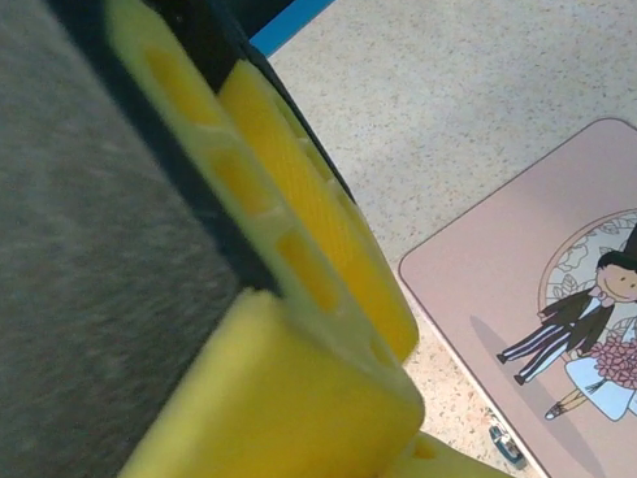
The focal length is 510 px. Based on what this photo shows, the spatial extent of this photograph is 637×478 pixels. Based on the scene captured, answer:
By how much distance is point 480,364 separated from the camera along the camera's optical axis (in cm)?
27.3

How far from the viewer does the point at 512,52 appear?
19.82 inches

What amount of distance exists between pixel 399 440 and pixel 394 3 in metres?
0.648

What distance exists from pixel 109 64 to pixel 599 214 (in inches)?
12.04

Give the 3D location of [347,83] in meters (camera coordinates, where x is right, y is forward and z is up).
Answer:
(0.034, 0.586, 0.176)

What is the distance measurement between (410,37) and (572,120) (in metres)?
0.228

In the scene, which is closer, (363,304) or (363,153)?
(363,304)

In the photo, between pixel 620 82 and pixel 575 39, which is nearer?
pixel 620 82

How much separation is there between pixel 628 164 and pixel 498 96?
0.206m

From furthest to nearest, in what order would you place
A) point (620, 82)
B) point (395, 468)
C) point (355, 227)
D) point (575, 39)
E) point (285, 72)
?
point (285, 72), point (575, 39), point (620, 82), point (355, 227), point (395, 468)

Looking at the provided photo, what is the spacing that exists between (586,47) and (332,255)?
48.6 centimetres

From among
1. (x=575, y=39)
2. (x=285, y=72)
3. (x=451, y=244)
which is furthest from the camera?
(x=285, y=72)

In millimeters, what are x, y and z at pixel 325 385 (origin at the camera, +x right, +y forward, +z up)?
(1, 49, -14)

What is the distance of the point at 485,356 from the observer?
0.274m

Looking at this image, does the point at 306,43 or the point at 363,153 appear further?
the point at 306,43

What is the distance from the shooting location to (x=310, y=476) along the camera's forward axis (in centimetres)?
6.1

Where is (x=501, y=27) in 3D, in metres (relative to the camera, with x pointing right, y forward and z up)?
(0.191, 0.529, 0.220)

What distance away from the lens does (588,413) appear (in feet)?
0.779

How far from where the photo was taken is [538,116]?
0.450m

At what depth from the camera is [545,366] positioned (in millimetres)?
258

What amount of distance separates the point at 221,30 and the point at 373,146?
43.6cm

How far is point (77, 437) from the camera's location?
45 mm

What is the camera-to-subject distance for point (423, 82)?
53.5cm
